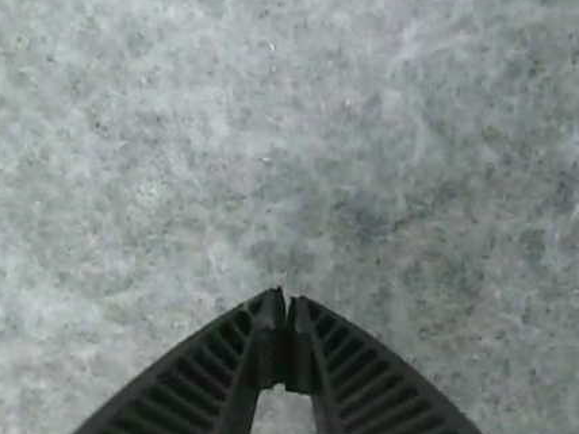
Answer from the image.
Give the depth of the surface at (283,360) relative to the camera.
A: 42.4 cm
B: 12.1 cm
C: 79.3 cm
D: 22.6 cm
B
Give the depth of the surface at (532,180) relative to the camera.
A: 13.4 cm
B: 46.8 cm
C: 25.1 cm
A
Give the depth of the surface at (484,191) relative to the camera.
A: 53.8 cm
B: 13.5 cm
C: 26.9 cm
B
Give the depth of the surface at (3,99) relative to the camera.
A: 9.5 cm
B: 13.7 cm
B
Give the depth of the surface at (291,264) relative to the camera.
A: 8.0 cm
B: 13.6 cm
B
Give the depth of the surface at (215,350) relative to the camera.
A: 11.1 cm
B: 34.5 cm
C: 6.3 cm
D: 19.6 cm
A
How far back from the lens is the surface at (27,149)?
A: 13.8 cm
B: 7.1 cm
A
